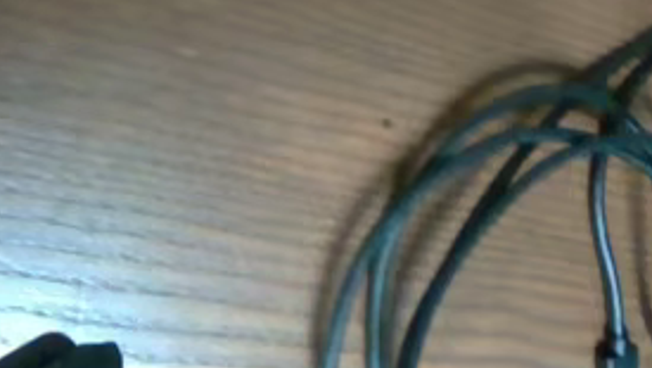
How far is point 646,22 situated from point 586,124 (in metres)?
0.041

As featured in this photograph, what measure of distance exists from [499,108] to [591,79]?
0.120 feet

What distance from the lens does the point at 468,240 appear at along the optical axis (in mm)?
227

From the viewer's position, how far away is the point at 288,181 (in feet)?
0.672

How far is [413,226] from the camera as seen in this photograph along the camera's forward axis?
0.727 feet

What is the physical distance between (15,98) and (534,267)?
0.153 metres

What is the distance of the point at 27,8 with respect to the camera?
175 mm

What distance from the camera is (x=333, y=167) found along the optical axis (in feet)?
0.684

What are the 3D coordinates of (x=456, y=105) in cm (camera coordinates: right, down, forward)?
(3.8, -2.2, 21.9)

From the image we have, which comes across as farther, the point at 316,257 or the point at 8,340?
the point at 316,257

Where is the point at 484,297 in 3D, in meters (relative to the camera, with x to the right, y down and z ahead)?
(0.049, 0.035, 0.236)

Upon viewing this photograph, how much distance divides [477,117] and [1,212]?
122mm

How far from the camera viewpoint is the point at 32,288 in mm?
188

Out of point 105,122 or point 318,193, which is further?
point 318,193

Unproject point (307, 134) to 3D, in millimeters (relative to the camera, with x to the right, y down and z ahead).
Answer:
(-4, -13, 204)

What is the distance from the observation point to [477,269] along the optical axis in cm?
23.4

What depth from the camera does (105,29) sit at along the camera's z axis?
0.594 ft

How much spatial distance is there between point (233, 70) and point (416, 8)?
5.3 centimetres

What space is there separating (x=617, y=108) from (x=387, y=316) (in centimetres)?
9.8

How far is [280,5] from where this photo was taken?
0.194m
